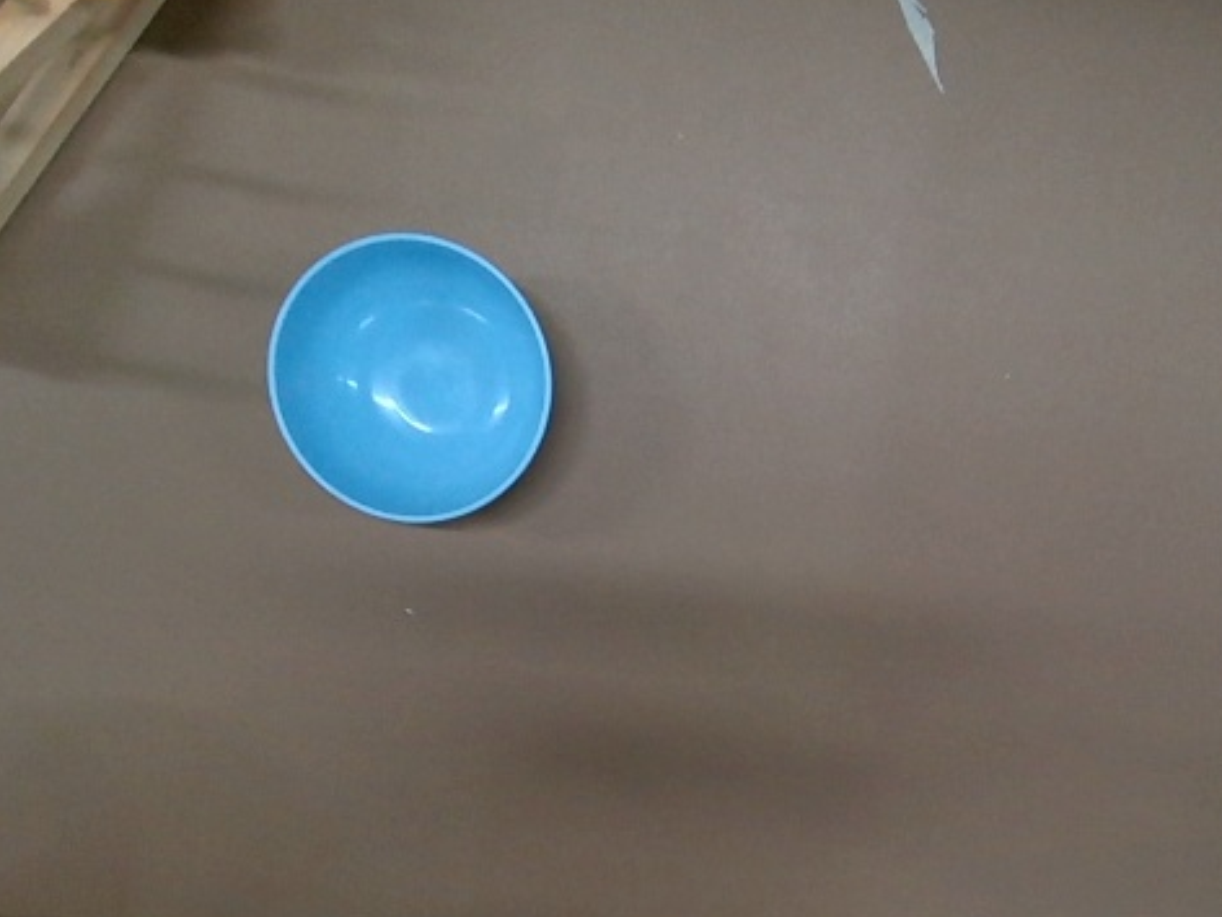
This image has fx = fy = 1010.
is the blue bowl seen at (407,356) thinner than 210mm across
yes

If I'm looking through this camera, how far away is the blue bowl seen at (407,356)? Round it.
~51cm

